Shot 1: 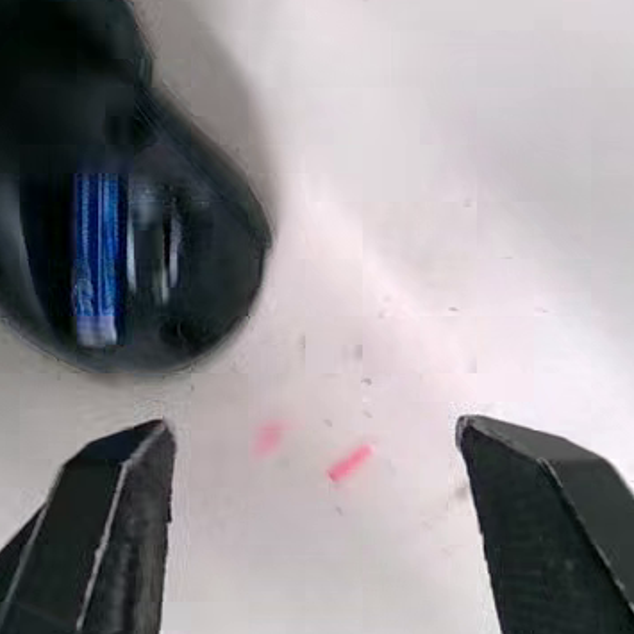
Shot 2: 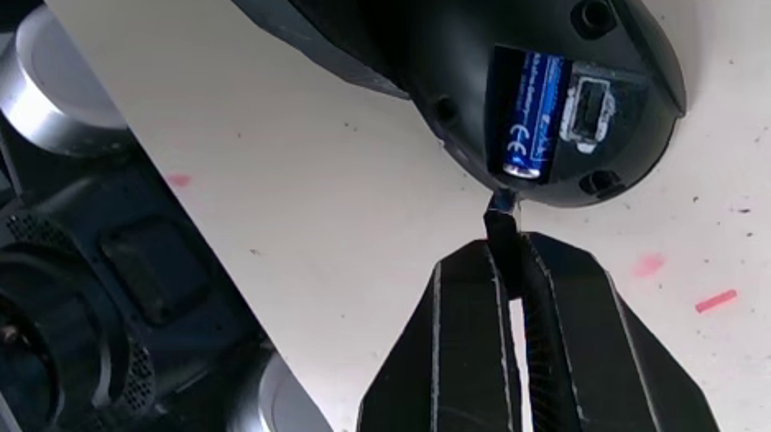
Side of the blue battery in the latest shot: right.
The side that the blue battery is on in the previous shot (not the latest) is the left.
